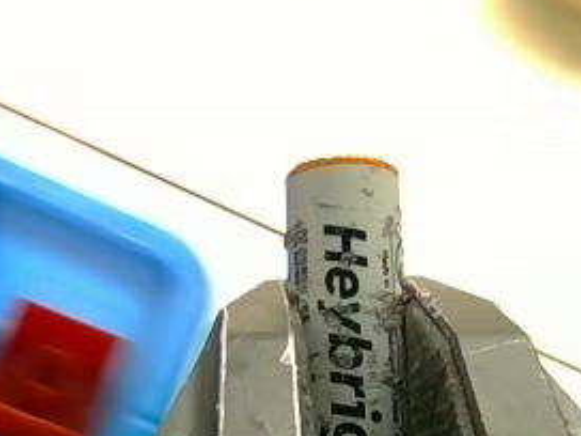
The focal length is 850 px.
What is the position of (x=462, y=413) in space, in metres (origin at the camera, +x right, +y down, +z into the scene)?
(0.014, 0.016, 0.070)

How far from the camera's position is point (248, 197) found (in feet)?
0.923

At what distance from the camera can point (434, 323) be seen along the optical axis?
0.278 ft

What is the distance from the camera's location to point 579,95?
38.3cm

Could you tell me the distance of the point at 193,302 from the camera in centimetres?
18.6

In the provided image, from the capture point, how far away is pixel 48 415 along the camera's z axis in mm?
190

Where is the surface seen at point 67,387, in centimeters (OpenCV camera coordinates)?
(-5.3, 4.0, 19.5)

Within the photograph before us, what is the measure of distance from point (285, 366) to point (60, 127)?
0.210 meters

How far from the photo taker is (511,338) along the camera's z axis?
0.077m

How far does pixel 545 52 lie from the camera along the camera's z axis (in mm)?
390

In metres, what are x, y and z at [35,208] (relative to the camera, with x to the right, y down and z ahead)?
(-0.059, -0.002, 0.191)

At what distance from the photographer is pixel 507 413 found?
68 mm

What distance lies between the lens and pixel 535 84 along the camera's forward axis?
0.375 metres
